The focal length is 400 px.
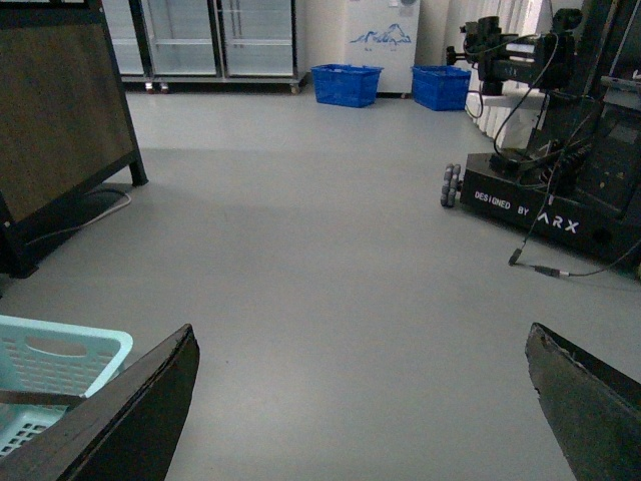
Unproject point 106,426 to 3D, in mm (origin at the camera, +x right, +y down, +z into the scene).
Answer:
(-36, 30, 66)

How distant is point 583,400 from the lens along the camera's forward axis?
0.261 ft

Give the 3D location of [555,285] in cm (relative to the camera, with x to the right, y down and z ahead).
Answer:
(57.4, 9.7, 97.0)

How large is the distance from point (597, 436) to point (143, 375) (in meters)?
0.089

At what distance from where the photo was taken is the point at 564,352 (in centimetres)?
8.5

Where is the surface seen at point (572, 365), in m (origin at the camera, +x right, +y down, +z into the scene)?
(0.052, 0.025, 0.082)

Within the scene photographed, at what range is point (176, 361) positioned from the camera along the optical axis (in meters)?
0.086

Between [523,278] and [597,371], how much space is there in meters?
1.016

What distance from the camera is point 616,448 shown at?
72 millimetres

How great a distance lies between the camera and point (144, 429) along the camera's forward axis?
7.5 cm

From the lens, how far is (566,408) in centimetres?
8.4

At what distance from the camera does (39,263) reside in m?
1.040

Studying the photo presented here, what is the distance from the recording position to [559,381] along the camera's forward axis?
86mm

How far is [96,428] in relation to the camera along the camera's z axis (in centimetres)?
6.5
